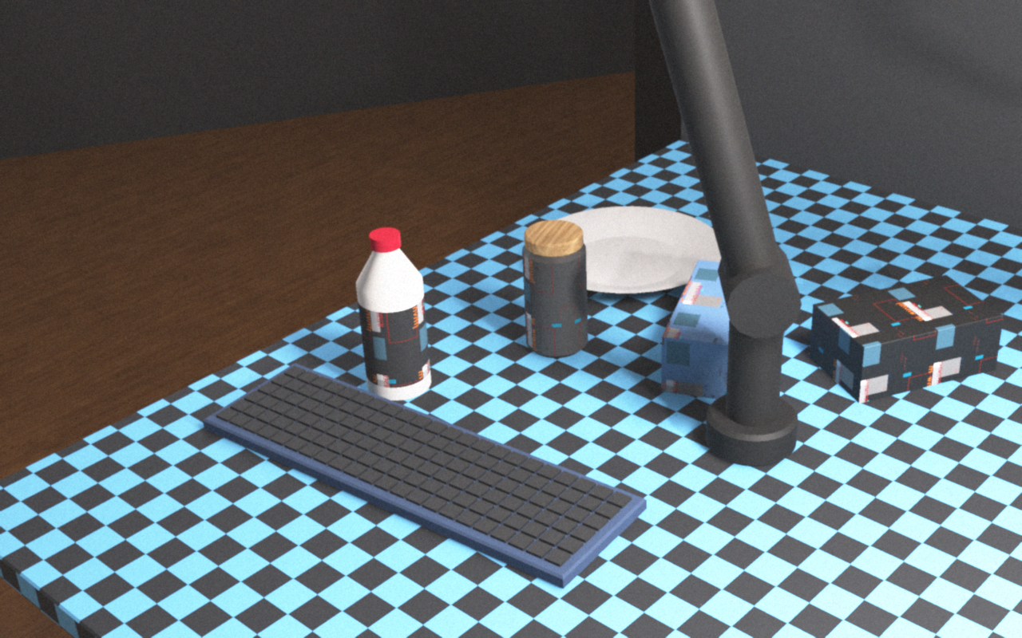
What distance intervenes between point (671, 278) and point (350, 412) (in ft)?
1.445

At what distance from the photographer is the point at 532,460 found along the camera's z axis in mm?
1275

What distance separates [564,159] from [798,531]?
312.4 cm

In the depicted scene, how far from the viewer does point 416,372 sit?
55.11 inches

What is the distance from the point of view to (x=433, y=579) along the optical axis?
1.160 m

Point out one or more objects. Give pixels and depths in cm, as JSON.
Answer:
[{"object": "bottle", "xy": [393, 320], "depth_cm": 136.2}, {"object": "box", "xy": [905, 337], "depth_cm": 134.5}]

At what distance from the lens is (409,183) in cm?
413.0

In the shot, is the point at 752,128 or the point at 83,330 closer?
the point at 752,128

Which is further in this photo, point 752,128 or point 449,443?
point 752,128

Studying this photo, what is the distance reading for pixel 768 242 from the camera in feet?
3.908

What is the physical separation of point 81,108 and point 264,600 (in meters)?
3.612

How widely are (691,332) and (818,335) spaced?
0.468 feet

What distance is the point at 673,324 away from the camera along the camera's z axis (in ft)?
4.550

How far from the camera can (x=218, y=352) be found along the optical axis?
10.829ft

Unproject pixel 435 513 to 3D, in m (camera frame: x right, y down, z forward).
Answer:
(-0.066, 0.172, 1.216)

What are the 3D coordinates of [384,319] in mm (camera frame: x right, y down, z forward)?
(-125, 0, 1361)

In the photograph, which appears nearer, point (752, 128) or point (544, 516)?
point (544, 516)

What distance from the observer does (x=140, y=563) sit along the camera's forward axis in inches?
47.08
